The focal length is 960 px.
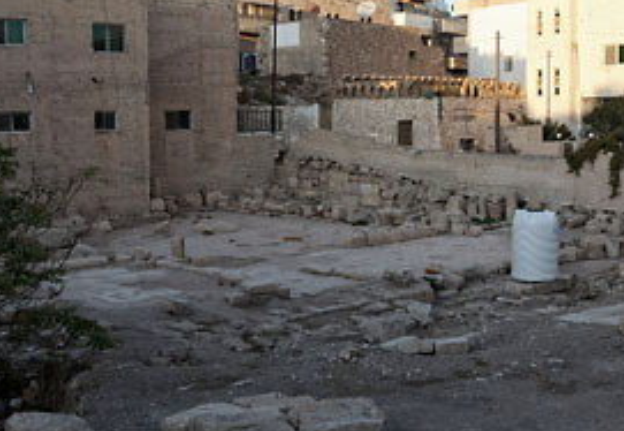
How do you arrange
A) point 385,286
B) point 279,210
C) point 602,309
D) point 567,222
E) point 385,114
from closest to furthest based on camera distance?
point 602,309 → point 385,286 → point 567,222 → point 279,210 → point 385,114

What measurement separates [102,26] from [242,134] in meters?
5.70

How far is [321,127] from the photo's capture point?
30.9m

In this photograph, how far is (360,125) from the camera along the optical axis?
31435 mm

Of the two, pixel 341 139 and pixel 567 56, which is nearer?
pixel 341 139

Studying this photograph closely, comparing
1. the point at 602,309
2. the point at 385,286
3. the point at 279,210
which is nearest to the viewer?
the point at 602,309

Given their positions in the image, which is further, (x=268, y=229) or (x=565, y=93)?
(x=565, y=93)

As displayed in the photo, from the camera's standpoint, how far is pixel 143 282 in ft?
51.1

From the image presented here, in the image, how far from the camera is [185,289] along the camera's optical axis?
14.9m

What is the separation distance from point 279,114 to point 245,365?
20.2m

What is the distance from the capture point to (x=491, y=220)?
2222cm

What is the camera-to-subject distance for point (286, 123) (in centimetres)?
2936

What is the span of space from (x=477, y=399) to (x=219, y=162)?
20168 millimetres

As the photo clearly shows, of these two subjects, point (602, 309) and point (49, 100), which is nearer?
point (602, 309)

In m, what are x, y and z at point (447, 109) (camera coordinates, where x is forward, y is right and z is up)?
(31.01, 4.38, 3.43)

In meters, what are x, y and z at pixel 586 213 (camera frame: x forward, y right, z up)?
(20.68, 5.85, 0.06)

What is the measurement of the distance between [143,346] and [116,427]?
316 cm

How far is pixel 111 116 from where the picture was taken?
24268mm

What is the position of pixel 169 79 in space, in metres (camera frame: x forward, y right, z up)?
(26.85, -4.04, 3.84)

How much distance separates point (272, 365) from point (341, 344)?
1357 millimetres

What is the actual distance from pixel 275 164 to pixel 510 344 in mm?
18847

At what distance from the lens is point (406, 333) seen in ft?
37.9

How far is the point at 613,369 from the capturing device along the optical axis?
8.80m
